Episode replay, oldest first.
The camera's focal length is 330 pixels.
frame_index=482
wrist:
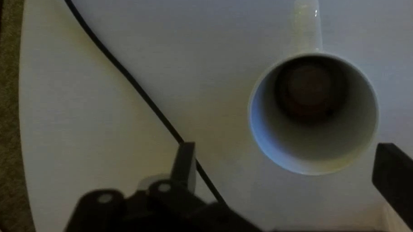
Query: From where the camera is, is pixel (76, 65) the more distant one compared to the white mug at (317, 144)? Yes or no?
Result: Yes.
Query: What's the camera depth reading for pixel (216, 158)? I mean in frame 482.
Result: About 356 mm.
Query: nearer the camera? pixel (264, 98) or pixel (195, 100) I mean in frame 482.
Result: Pixel (264, 98).
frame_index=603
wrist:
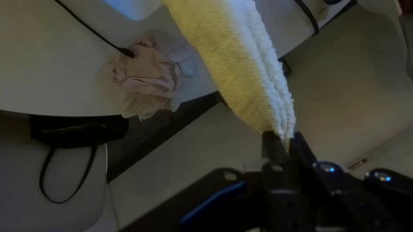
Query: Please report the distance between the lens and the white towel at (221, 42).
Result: About 148 mm.
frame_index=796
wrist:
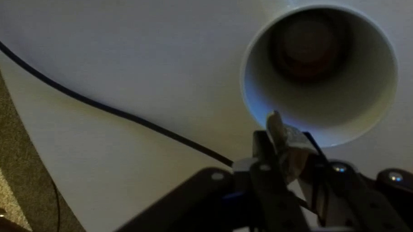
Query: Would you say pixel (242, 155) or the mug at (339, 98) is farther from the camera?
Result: Pixel (242, 155).
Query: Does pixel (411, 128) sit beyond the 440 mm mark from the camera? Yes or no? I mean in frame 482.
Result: No.
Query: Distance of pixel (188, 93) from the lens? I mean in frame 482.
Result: About 344 mm.
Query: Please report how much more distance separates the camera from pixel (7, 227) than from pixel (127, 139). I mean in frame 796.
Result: About 1300 mm.
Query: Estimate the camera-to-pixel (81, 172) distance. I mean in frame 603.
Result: About 1157 mm.
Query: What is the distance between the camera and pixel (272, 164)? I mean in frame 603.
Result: About 130 mm.
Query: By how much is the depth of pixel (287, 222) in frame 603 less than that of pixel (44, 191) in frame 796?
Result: 1423 mm.
